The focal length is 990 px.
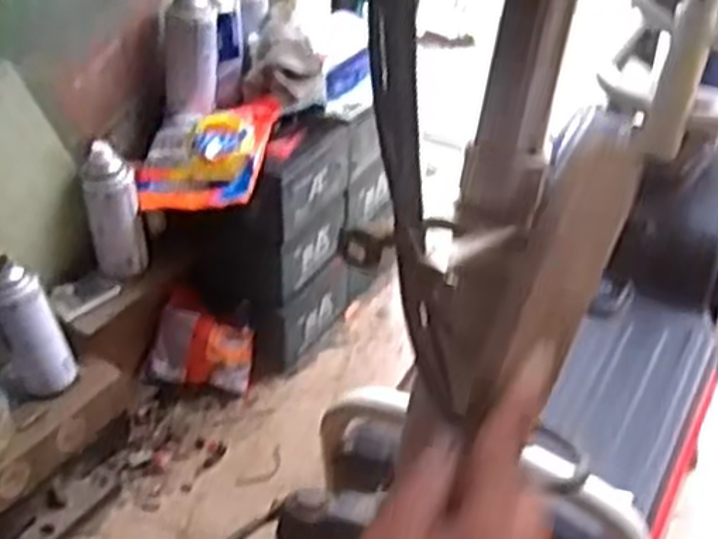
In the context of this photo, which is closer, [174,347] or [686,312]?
[686,312]

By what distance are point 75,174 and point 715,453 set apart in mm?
845

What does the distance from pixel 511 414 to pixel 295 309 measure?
34.60 inches

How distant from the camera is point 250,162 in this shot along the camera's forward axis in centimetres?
114.8

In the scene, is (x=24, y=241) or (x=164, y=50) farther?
(x=164, y=50)

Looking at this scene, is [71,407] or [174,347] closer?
[71,407]

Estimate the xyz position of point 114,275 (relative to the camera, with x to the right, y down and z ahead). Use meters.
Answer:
(-0.290, 0.008, 1.177)

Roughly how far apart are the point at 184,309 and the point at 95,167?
233mm

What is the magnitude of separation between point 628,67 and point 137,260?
61.1cm

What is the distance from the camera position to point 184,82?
1.205 meters

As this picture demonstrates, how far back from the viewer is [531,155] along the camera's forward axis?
469mm

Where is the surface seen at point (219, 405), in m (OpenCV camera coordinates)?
(-0.178, 0.173, 1.262)

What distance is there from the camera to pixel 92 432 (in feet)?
3.715

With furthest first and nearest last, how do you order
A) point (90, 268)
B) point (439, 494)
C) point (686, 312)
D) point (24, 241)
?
1. point (90, 268)
2. point (24, 241)
3. point (686, 312)
4. point (439, 494)

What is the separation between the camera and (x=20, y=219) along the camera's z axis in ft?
3.500

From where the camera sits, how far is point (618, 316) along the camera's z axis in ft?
3.124

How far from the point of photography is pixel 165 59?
120.4 centimetres

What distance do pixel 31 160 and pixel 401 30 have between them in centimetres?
75.8

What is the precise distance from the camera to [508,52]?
1.504ft

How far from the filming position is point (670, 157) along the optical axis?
3.251 feet

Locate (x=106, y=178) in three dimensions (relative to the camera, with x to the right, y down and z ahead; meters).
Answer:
(-0.286, -0.103, 1.125)

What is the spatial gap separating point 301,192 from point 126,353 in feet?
0.950

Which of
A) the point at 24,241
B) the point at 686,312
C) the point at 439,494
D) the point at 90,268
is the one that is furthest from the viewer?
the point at 90,268
